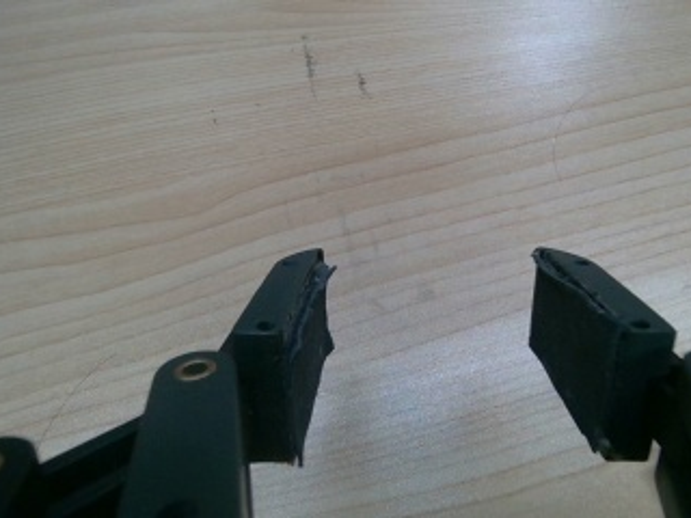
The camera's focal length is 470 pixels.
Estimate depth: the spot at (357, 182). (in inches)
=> 7.0 inches
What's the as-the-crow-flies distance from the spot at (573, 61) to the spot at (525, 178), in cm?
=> 7.2 centimetres
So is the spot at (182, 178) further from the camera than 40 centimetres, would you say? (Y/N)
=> N
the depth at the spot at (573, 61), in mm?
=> 199 millimetres
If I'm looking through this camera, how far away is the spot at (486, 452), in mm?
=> 127 millimetres
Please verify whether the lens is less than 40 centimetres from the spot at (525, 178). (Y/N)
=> Y
